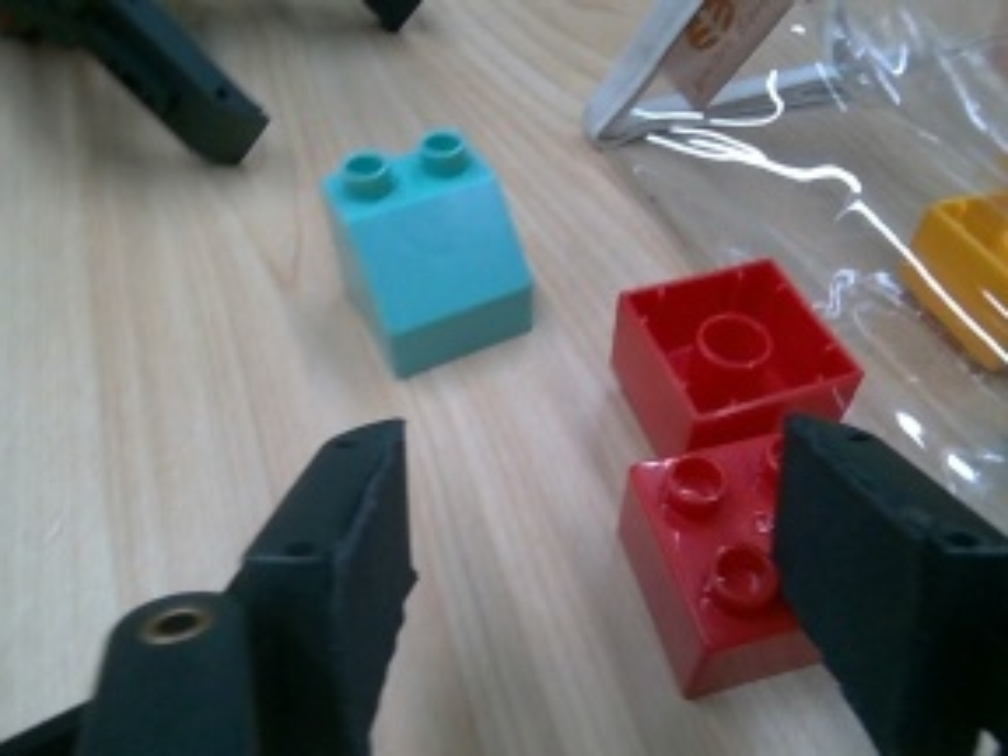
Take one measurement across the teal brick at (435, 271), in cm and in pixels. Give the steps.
Actual size ≈ 4.1 cm
Edges: (394, 157), (464, 351)
Size in the image = sqrt((464 - 394)^2 + (351 - 157)^2) = 206 px
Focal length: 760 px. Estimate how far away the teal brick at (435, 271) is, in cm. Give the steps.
Depth = focal length * actual size / size in the image = 760 * 4.1 / 206 = 15.1 cm
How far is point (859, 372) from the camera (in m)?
0.124
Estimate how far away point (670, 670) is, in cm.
11.8
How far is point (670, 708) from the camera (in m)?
0.114
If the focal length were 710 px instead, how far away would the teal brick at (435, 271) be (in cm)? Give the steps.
Depth = focal length * actual size / size in the image = 710 * 4.1 / 206 = 14.1 cm
